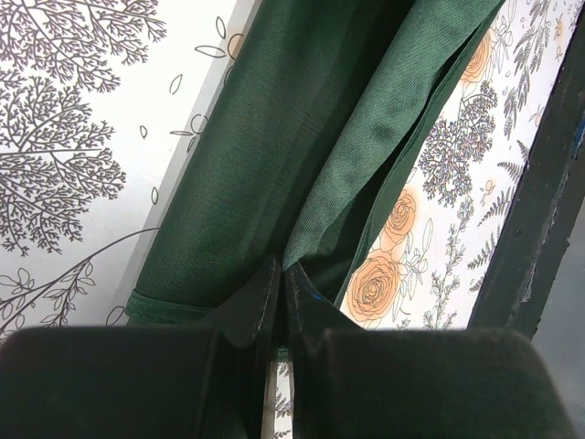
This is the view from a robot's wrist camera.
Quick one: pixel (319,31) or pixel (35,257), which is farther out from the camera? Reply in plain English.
Checking pixel (35,257) against pixel (319,31), the farther from the camera turns out to be pixel (319,31).
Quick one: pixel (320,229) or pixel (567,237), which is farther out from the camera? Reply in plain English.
Checking pixel (567,237) against pixel (320,229), the farther from the camera turns out to be pixel (567,237).
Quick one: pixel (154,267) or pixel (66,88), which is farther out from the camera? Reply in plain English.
Checking pixel (66,88) against pixel (154,267), the farther from the camera turns out to be pixel (154,267).
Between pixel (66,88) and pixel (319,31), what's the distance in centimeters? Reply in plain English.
The distance of pixel (66,88) from pixel (319,31) is about 9.4 centimeters.
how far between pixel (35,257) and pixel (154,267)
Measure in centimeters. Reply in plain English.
Between pixel (35,257) and pixel (154,267), the distance is 3.5 centimeters.
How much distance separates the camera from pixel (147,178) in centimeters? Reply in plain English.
Measured from the camera, pixel (147,178) is 12.0 centimeters away.
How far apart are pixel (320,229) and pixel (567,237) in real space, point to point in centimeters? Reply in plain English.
distance from pixel (320,229) to pixel (567,237) is roughly 31.8 centimeters
